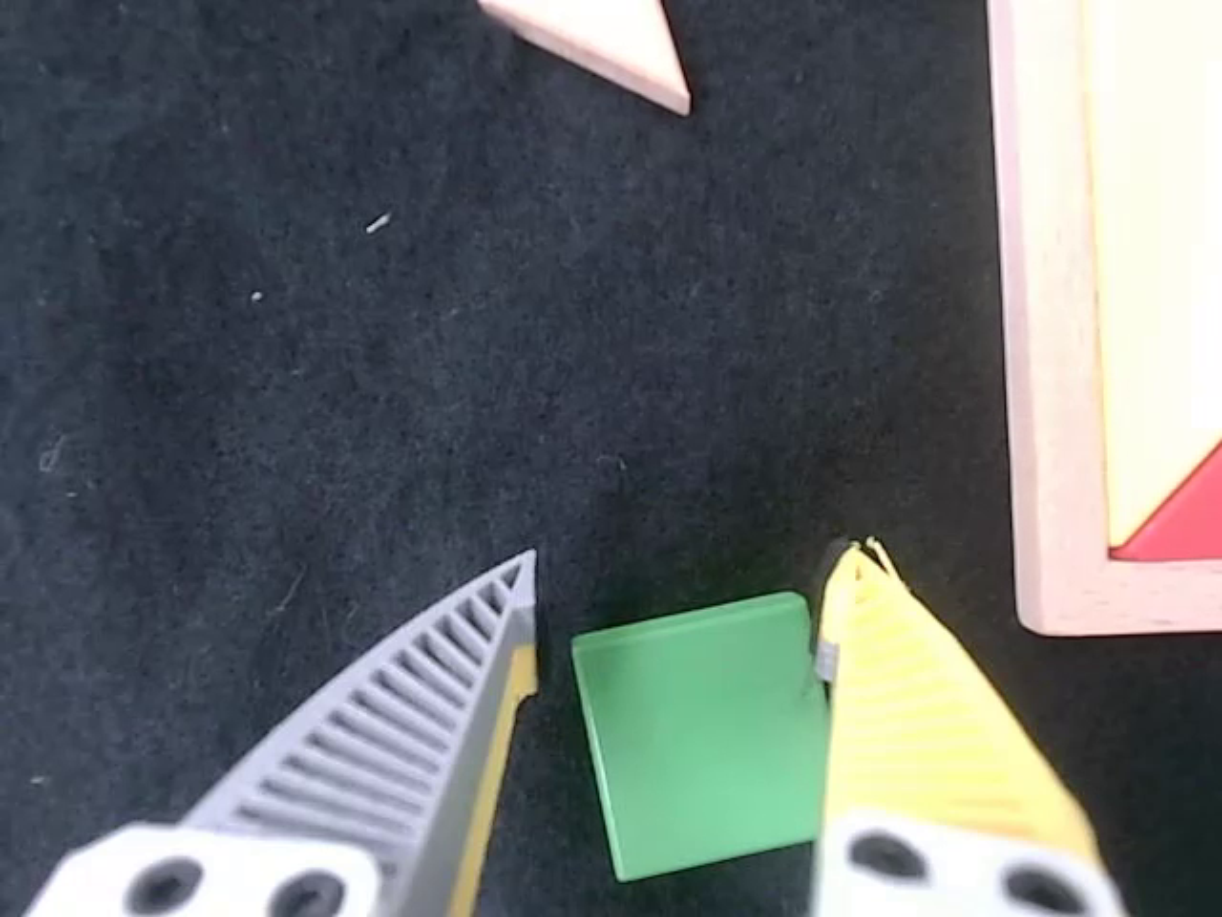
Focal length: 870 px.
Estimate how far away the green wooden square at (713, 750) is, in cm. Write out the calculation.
True span: about 3.5 cm
Opposite edges: (685, 613), (735, 856)
Span in the image = sqrt((735 - 685)^2 + (856 - 613)^2) = 248 px
Depth = focal length * true span / span in the image = 870 * 3.5 / 248 = 12.3 cm
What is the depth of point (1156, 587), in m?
0.128
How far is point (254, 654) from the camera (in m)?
0.137
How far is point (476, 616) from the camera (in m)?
0.109
